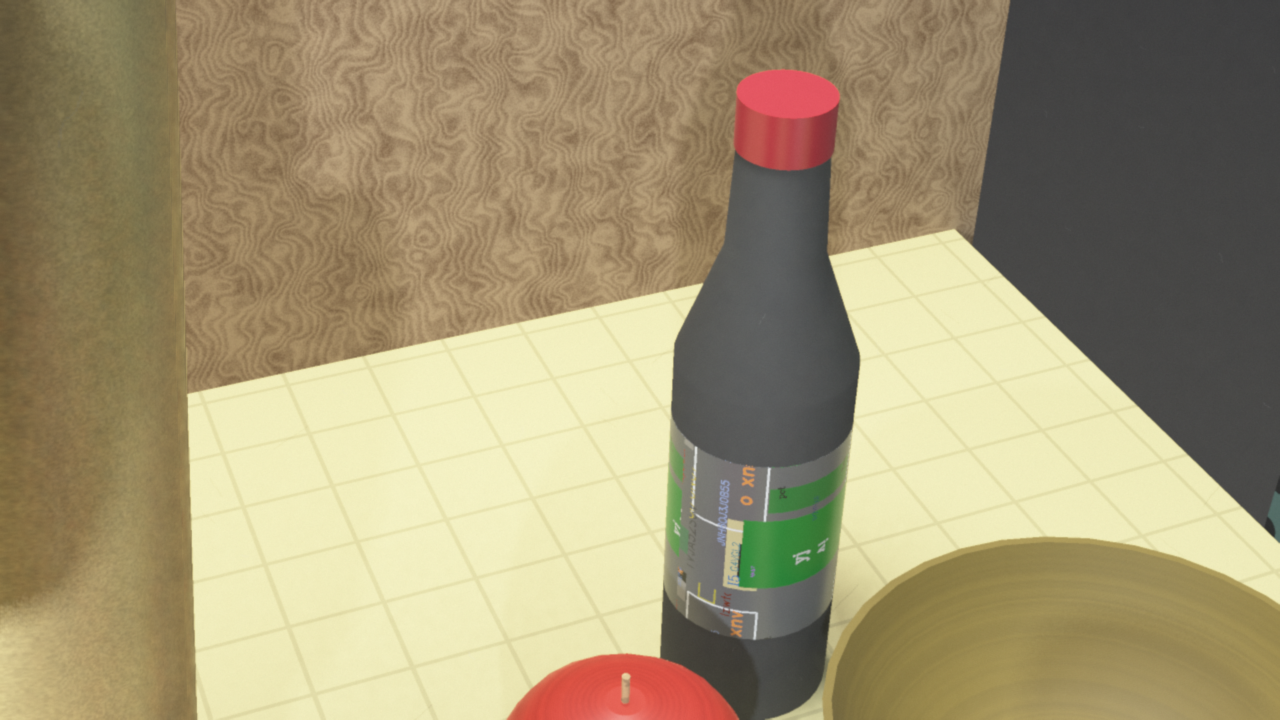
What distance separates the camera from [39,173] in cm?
30.3

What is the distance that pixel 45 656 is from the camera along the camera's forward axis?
13.32 inches

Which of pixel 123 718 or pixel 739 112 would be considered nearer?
pixel 123 718

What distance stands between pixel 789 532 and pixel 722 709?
6.6 centimetres

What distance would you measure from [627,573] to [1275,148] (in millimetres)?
1968

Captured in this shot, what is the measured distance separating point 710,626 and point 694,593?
13mm

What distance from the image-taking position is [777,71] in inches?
21.60

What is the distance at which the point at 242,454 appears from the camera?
0.761 metres

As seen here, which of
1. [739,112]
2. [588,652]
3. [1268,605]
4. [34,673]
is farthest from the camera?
[588,652]

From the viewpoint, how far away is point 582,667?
0.568 meters

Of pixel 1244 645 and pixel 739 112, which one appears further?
pixel 1244 645

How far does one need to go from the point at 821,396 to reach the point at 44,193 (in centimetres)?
31.0

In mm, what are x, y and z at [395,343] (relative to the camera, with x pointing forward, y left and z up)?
(822, 109, 7)

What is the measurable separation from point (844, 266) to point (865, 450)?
141 millimetres

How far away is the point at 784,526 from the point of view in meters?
0.597

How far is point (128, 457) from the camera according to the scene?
1.100ft

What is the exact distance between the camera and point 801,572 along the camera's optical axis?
2.010 feet

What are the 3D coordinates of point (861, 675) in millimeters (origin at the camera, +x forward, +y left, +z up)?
(616, -74, -105)

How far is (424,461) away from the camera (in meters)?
0.761

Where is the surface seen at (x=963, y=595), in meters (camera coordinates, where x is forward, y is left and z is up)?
(0.649, -0.114, -0.083)

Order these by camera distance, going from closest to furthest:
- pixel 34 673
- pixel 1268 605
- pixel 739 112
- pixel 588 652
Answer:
pixel 34 673
pixel 739 112
pixel 1268 605
pixel 588 652

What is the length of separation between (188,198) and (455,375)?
141mm

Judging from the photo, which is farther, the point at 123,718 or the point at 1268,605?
the point at 1268,605
